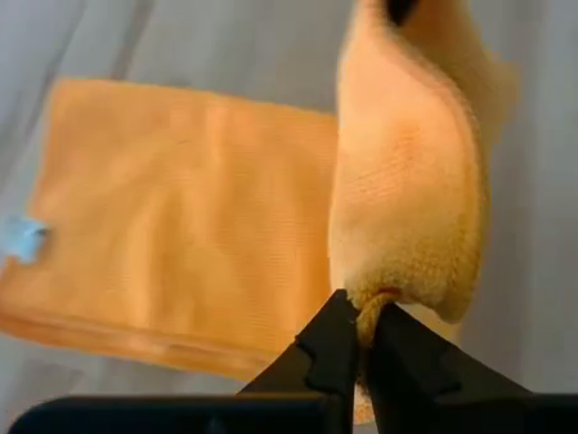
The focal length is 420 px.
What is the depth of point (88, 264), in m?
0.227
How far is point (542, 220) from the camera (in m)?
0.233
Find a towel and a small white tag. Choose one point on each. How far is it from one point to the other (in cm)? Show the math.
Towel: at (223, 205), depth: about 23.3 cm
Small white tag: at (21, 237), depth: about 22.8 cm
Gap in the image plane: about 11.2 cm
Depth gap = 23.3 - 22.8 = 0.5 cm
Total distance = sqrt(gap in the image plane^2 + depth gap^2) = sqrt(11.2^2 + 0.5^2) = 11.2 cm
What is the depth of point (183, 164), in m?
0.240
